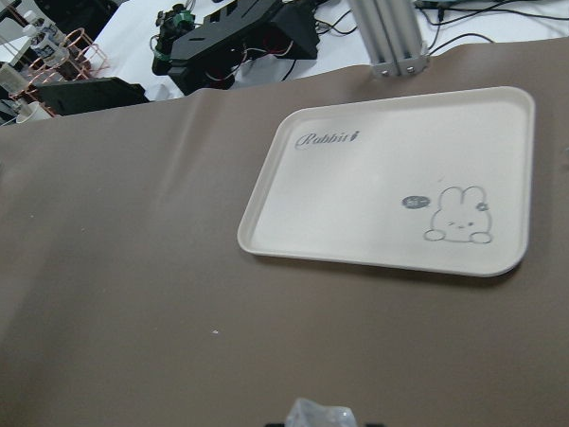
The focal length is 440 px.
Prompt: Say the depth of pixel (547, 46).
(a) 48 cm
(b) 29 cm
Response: a

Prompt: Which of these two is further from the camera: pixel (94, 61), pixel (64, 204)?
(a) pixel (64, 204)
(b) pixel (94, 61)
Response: b

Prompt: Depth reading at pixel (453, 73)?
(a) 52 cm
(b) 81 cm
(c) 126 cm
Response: a

